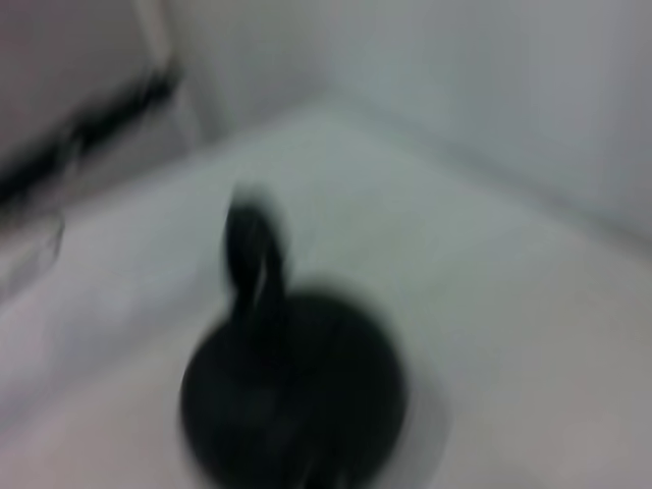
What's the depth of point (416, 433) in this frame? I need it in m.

0.373 m from the camera.

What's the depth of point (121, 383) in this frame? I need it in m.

0.500 m from the camera.

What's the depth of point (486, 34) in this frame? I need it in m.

0.553 m from the camera.

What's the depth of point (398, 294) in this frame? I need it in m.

0.492 m from the camera.

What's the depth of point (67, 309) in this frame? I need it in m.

0.635 m from the camera.

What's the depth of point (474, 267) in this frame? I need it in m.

0.494 m from the camera.

